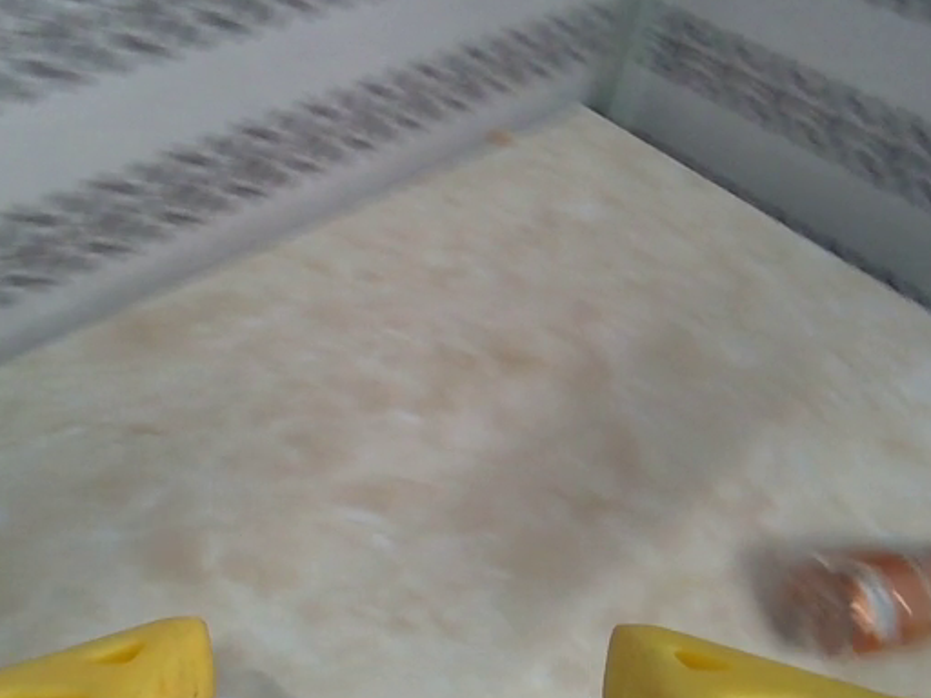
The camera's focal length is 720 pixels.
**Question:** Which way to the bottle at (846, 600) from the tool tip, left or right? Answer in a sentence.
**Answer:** To reach the bottle at (846, 600), the hand has to go right.

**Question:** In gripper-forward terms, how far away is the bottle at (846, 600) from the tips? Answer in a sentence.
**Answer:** The approach depth from the fingertips to the bottle at (846, 600) is about 22.1 centimeters.

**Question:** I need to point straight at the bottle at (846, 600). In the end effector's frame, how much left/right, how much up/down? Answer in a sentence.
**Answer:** To line the gripper up with the bottle at (846, 600) in its own frame, it should move 23.1 centimeters right and 18.9 centimeters down.

